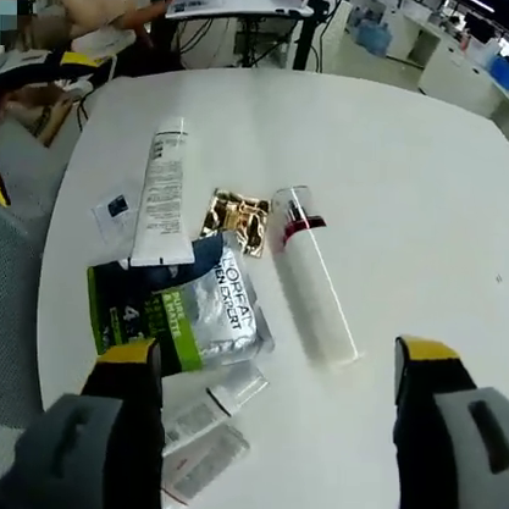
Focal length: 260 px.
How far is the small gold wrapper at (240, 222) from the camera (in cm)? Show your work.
Physical span ≈ 6.1 cm
Endpoints: (207, 215), (265, 229)
Span in pixels = √((265 - 207)² + (229 - 215)²) = 60 px
Distance from the camera = focal length · physical span / span in pixels = 260 · 6.1 / 60 = 26.4 cm
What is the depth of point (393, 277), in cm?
25.5
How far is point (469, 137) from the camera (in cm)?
48.2
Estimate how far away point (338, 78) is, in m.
0.463
